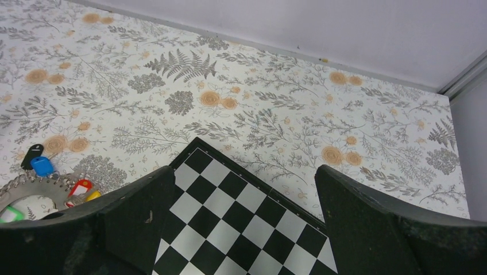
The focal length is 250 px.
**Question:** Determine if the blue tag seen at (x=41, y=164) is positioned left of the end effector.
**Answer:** Yes

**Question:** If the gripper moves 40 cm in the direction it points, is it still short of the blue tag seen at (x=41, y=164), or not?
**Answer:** No

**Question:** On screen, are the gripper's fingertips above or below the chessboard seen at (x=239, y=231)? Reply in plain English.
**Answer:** In the picture, the gripper's fingertips are above the chessboard seen at (x=239, y=231).

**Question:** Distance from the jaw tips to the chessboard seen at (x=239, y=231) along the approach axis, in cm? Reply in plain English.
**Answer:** Along the gripper's pointing direction, the chessboard seen at (x=239, y=231) lies ahead of the fingertips by 4.8 cm.

